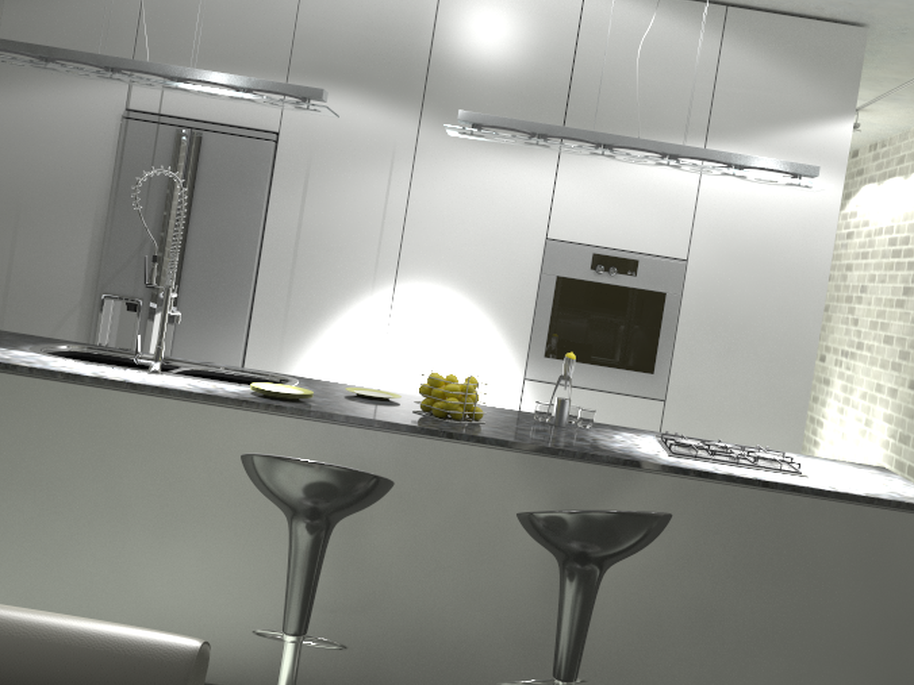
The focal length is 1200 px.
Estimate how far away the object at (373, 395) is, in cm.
458.9
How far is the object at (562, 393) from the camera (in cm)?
458.7
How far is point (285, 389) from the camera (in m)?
4.174
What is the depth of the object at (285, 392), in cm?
418.2
